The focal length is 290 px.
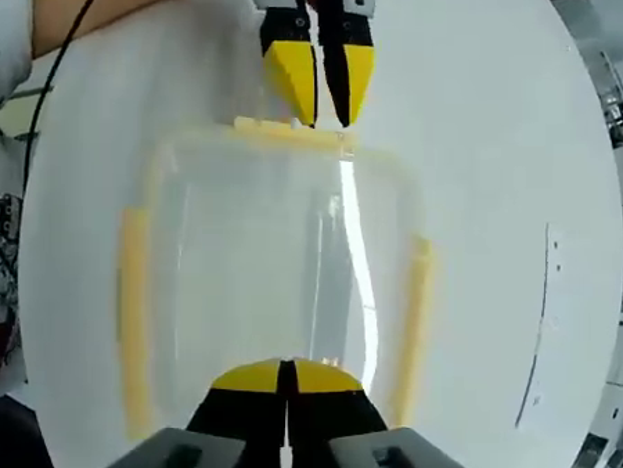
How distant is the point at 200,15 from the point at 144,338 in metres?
0.28

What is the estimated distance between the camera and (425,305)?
0.765 feet

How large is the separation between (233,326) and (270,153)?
126 millimetres

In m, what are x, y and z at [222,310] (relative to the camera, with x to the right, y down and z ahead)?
(-0.060, 0.053, 0.188)

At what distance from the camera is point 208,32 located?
197 mm

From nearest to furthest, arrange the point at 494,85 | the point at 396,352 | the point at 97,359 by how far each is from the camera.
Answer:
the point at 97,359 → the point at 396,352 → the point at 494,85

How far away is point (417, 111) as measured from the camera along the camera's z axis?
0.25 meters

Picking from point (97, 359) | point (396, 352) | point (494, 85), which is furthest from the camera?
point (494, 85)

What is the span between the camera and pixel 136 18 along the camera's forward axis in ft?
0.59

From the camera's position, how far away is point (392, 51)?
247 mm

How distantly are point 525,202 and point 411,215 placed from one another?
0.19 meters

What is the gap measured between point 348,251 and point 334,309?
4.4cm

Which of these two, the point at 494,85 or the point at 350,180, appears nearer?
the point at 350,180

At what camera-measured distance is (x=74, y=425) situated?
5.62 inches

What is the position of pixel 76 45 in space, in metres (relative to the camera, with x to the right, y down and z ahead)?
(-0.214, -0.181, 0.162)

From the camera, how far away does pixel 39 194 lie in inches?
6.00

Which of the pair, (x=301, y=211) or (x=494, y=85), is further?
(x=494, y=85)

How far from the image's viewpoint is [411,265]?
9.10 inches

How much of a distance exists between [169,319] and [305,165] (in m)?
0.15

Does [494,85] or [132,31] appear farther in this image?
[494,85]

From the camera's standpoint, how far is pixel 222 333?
0.613 feet

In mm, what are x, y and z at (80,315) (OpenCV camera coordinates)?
(-166, 60, 158)

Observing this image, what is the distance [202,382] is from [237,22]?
0.30 m
